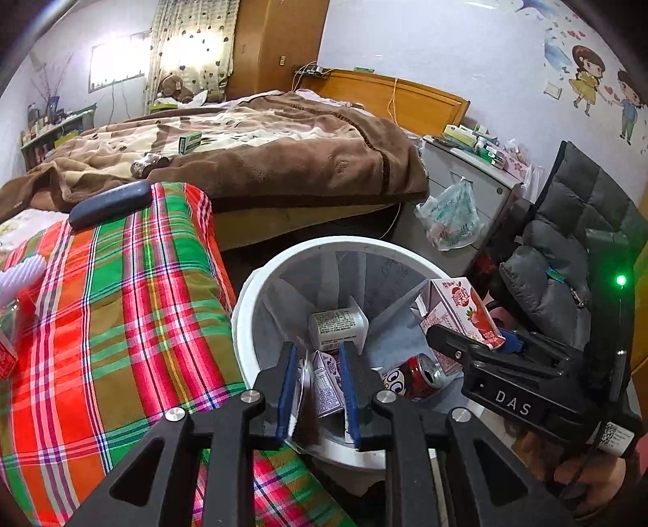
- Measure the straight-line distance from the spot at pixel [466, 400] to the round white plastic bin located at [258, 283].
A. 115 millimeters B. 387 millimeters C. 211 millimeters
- C
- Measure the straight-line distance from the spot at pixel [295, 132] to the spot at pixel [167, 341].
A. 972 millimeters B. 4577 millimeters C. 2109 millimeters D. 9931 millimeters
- A
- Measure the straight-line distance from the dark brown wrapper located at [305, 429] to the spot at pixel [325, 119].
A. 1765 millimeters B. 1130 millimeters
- B
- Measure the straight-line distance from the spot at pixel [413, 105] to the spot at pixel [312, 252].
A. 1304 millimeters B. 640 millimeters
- A
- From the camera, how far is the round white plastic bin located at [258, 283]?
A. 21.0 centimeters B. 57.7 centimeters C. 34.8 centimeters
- A
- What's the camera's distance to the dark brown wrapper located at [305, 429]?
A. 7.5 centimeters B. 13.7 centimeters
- B
